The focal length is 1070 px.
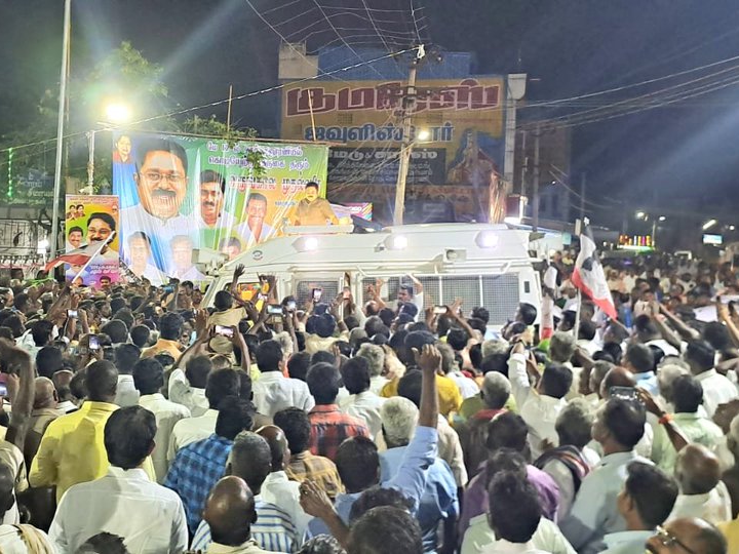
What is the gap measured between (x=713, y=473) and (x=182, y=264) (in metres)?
20.8

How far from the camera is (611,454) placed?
17.0 feet

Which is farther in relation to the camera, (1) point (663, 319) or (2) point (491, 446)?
(1) point (663, 319)

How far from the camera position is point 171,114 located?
37095 millimetres

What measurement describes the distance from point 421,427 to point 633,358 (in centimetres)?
370

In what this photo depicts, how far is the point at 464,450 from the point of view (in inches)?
252

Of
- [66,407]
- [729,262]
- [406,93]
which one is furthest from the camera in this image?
[729,262]

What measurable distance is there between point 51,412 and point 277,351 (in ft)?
5.51

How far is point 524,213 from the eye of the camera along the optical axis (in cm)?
7143

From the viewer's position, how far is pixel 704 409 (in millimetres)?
7512

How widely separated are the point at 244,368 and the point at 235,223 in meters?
19.2

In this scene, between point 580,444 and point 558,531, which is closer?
point 558,531

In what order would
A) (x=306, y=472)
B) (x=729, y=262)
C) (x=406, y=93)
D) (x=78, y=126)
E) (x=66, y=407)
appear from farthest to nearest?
1. (x=729, y=262)
2. (x=78, y=126)
3. (x=406, y=93)
4. (x=66, y=407)
5. (x=306, y=472)

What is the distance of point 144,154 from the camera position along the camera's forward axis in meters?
25.4

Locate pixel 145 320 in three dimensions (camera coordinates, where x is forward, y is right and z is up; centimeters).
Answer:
(1198, -254, -49)

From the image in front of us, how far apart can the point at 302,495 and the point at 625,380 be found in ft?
10.3

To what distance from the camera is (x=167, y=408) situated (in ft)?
21.5

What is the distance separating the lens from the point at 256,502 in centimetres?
451

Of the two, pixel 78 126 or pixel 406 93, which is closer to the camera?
pixel 406 93

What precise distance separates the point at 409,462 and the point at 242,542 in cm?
111

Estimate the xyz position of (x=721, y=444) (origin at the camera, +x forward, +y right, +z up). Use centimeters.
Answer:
(599, 190, -91)

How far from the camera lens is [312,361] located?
24.5 ft

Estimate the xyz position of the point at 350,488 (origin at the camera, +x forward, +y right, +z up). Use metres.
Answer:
(4.62, -0.08, -0.91)
